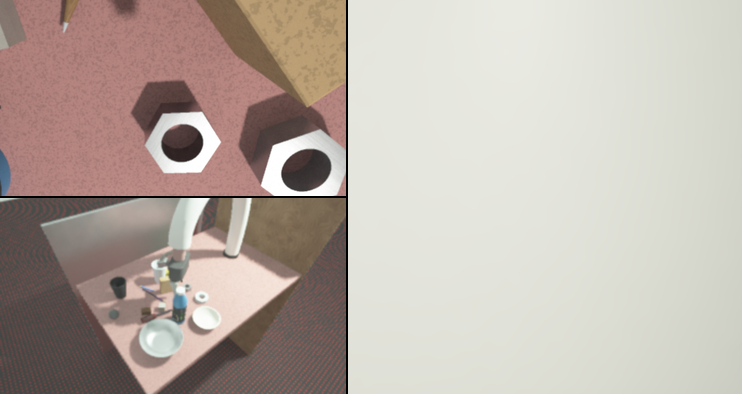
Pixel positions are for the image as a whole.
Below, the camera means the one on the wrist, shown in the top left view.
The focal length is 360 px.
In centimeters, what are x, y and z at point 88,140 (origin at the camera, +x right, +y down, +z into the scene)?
(-4.6, 2.3, 19.0)

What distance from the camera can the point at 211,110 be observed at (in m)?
0.19

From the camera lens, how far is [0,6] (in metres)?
0.15

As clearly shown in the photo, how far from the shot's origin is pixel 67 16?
0.17 metres

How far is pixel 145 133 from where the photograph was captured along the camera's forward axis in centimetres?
18.8

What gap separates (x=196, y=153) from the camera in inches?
7.21

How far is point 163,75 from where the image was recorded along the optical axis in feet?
0.60

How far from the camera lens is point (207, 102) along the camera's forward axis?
19.0 cm

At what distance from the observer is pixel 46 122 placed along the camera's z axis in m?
0.18

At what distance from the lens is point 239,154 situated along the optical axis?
20.1 cm

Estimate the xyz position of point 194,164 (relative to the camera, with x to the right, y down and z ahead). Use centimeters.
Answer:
(1.0, 3.3, 18.1)
